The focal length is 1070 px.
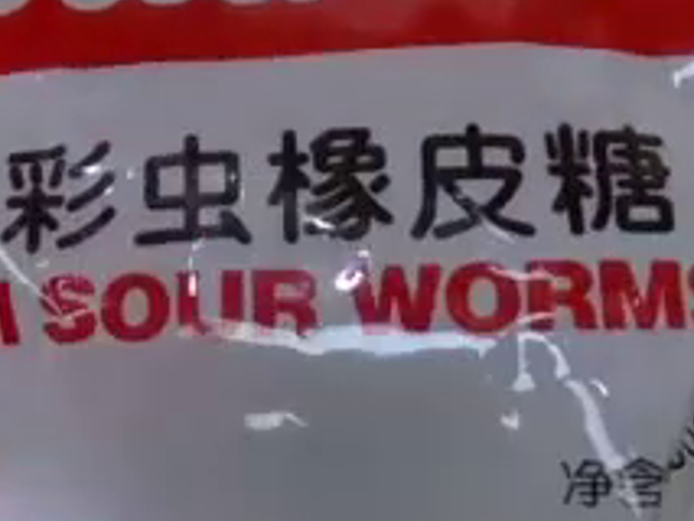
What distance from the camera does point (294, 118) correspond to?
97 mm

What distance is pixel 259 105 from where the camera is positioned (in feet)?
0.32

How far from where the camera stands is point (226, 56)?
97 mm

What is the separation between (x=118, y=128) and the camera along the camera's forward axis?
0.10 m

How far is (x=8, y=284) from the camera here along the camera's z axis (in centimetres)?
9.6
